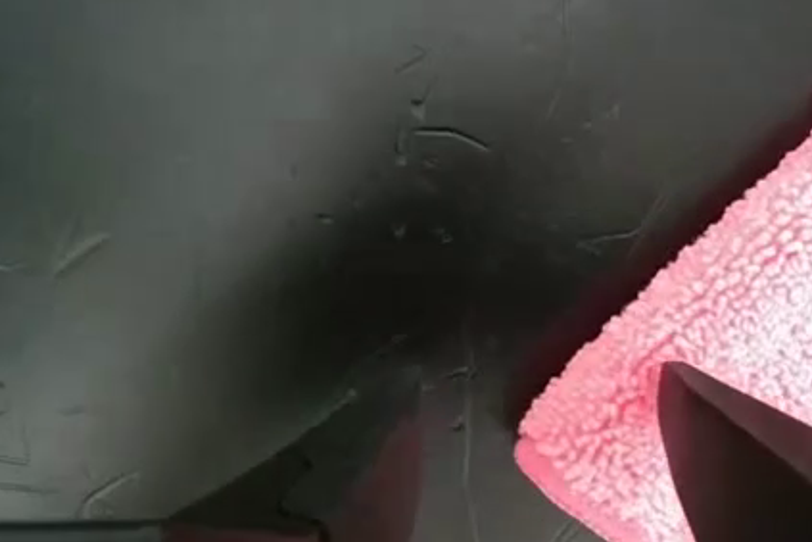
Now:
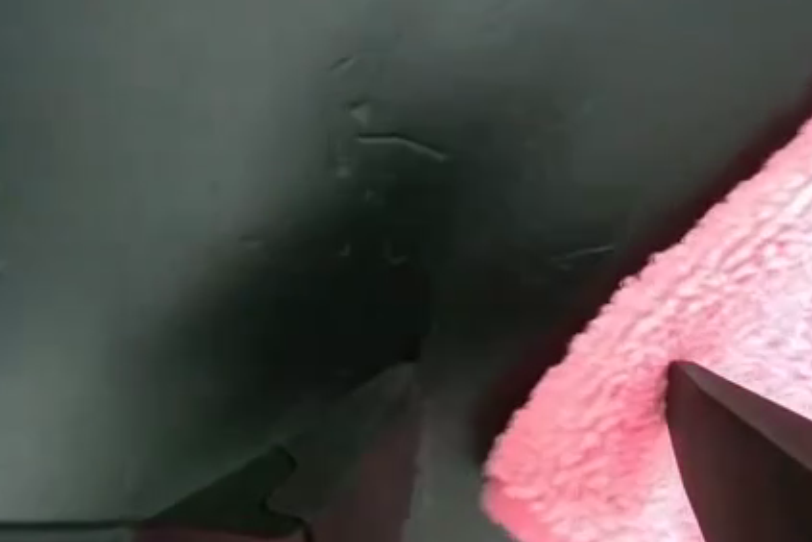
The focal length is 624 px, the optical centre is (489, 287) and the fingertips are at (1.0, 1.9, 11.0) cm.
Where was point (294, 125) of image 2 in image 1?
[362, 119]
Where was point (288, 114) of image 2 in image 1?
[358, 109]
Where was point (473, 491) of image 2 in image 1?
[508, 446]
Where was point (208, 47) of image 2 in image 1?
[291, 51]
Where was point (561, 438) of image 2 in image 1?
[584, 406]
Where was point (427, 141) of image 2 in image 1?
[475, 135]
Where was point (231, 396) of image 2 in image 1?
[296, 358]
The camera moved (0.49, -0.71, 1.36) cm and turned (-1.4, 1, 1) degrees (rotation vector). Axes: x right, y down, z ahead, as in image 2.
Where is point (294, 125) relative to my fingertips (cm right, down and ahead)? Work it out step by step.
Same point in image 1: (362, 119)
Lens distortion: small
Without the rotation = (362, 119) rotated by (1.4, -1, -1) degrees = (347, 104)
Parallax in x = 347 - 294 = 53 px
Pixels from centre = 347 - 489 = -142 px
Depth = (focal length · move right - pixels from centre · move ahead) / parallax = (624 · 0.49 - (-142) · 1.36) / 53 = (305.76 - (-193.12)) / 53 = 498.88 / 53 = 9.4 cm
Right of the camera = (x - centre x) · depth / focal length = (294 - 489) · 9.4 / 624 = -2.9 cm
Down from the camera = (y - centre y) · depth / focal length = (125 - 287) · 9.4 / 624 = -2.4 cm
Offset = (right, down, depth) - fingertips = (-2.9, -2.4, 9.4) - (1.0, 1.9, 11.0) = (-3.9, -4.3, -1.6) cm
Would closing now pinch that exact spot? no
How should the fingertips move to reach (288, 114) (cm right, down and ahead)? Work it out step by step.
Same point in image 1: (358, 109)
Lens distortion: small
Without the rotation = (358, 109) rotated by (1.4, -1, -1) degrees = (342, 94)
Parallax in x = 342 - 288 = 54 px
Pixels from centre = 342 - 489 = -147 px
Depth = (focal length · move right - pixels from centre · move ahead) / parallax = (624 · 0.49 - (-147) · 1.36) / 54 = (305.76 - (-199.92)) / 54 = 505.68 / 54 = 9.4 cm
Right of the camera = (x - centre x) · depth / focal length = (288 - 489) · 9.4 / 624 = -3.0 cm
Down from the camera = (y - centre y) · depth / focal length = (114 - 287) · 9.4 / 624 = -2.6 cm
Offset = (right, down, depth) - fingertips = (-3.0, -2.6, 9.4) - (1.0, 1.9, 11.0) = (-4.0, -4.5, -1.6) cm
Would closing now pinch that exact spot? no
